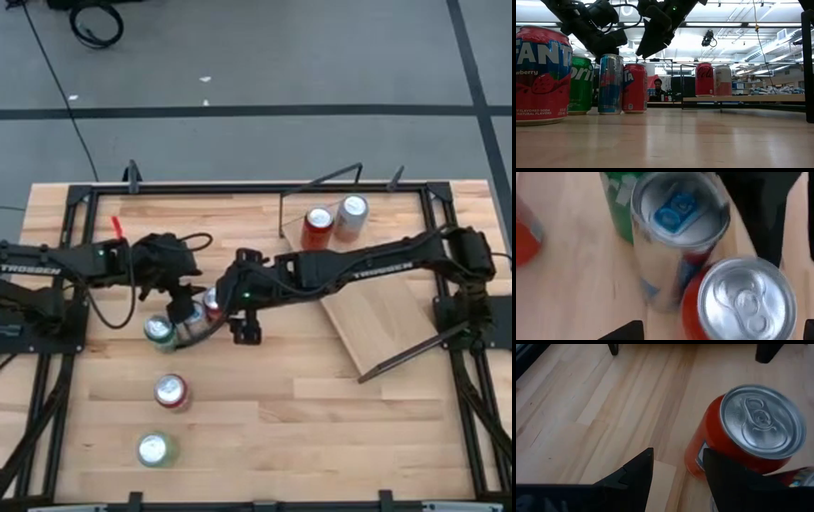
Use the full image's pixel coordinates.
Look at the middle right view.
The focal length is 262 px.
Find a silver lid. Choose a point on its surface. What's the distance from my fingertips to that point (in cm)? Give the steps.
Where the fingertips would meet: at (728, 329), depth: about 10.9 cm
Silver lid: at (741, 311), depth: about 13.5 cm
Ahead = object depth - fingertip depth = 13.5 - 10.9 = 2.6 cm
Right of the fingertips: about 0.9 cm
Down from the fingertips: about -0.4 cm
Straight-line distance = sqrt(ahead^2 + right^2 + down^2) = sqrt(2.6^2 + 0.9^2 + (-0.4)^2) = 2.8 cm
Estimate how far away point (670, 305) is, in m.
0.227
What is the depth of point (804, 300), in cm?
28.0
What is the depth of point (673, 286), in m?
0.180
